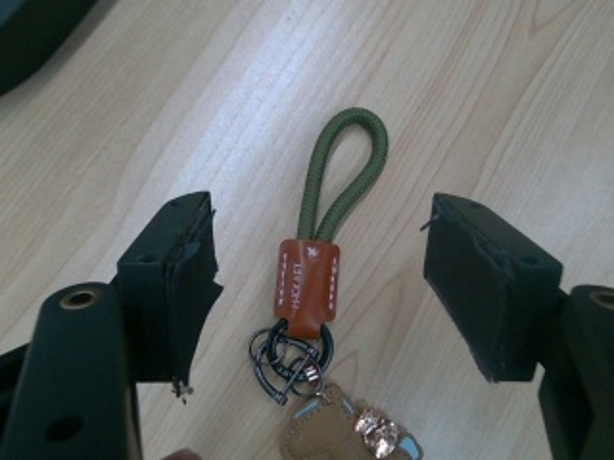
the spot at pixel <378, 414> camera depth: 0.172 metres
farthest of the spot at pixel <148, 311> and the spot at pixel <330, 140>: the spot at pixel <330, 140>
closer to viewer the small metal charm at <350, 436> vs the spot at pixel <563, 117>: the small metal charm at <350, 436>
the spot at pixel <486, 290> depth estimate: 0.085 metres
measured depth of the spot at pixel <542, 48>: 0.208 metres
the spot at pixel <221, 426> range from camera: 0.170 metres
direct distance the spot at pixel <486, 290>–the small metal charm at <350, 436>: 0.112 metres
